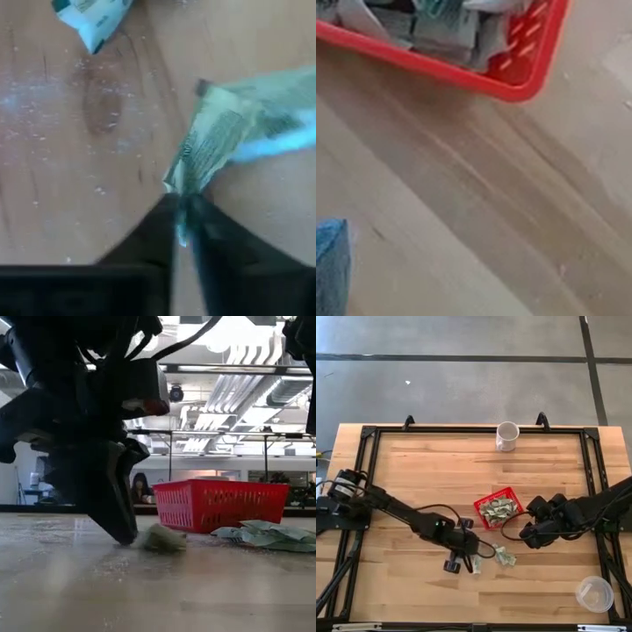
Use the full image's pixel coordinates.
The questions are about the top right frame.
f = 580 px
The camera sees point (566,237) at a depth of 22.6 centimetres.
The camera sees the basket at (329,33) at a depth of 17.0 centimetres.
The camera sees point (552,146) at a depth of 23.0 centimetres.
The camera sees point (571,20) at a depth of 23.6 centimetres.
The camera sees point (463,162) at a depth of 22.7 centimetres.
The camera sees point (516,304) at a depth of 22.2 centimetres.
